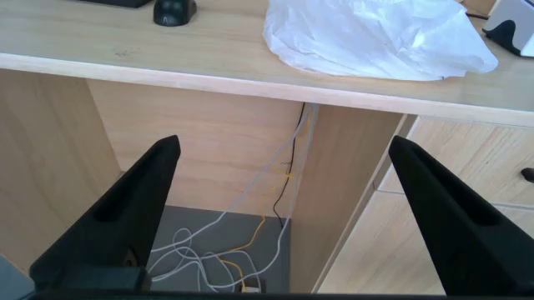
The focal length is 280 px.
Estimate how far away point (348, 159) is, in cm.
51.4
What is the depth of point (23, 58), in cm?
27.5
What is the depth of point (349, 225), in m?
0.465
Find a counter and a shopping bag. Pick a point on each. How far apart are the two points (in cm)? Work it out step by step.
Counter: pixel (167, 75), depth ~ 27.2 cm
Shopping bag: pixel (376, 37), depth ~ 25.9 cm
Difference in the image plane ~ 20.6 cm
Depth difference = 27.2 - 25.9 = 1.3 cm
Total distance = sqrt(difference in the image plane**2 + depth difference**2) = sqrt(20.6**2 + 1.3**2) = 20.6 cm
